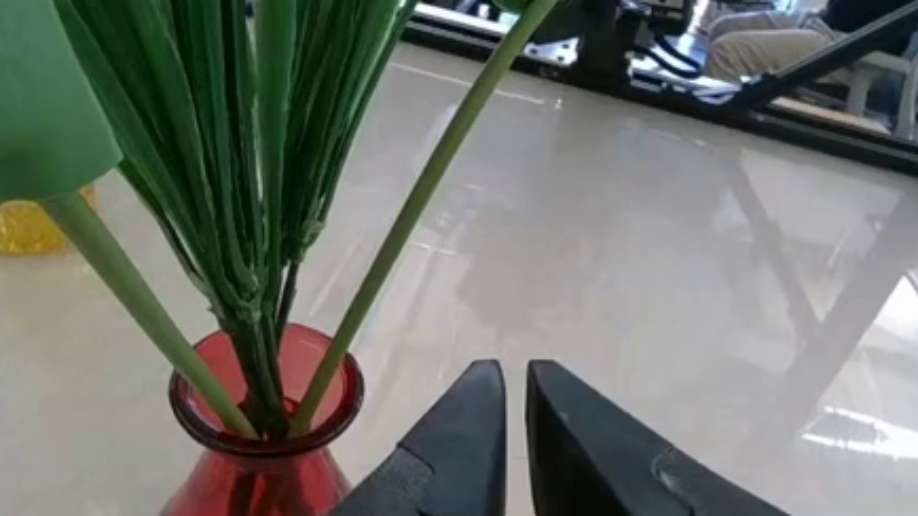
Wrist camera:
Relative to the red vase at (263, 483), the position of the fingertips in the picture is higher.
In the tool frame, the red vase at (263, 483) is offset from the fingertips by 0.052 meters to the left, 0.041 meters down and 0.031 meters forward.
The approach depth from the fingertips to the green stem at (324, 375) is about 0.044 meters.
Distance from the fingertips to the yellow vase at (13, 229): 0.317 meters.
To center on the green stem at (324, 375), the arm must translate left.
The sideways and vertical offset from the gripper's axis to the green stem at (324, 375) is 0.040 meters to the left and 0.020 meters down.
